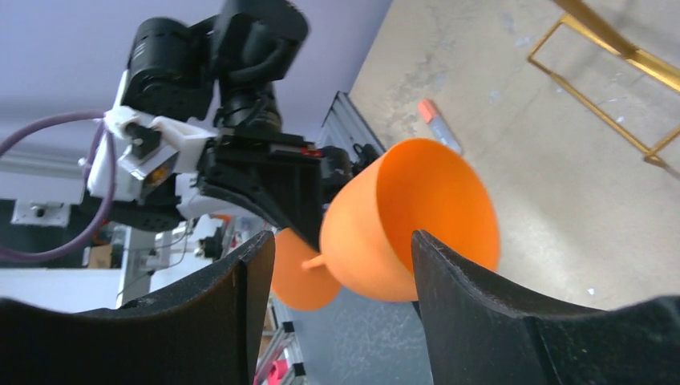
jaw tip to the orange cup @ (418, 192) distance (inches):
3
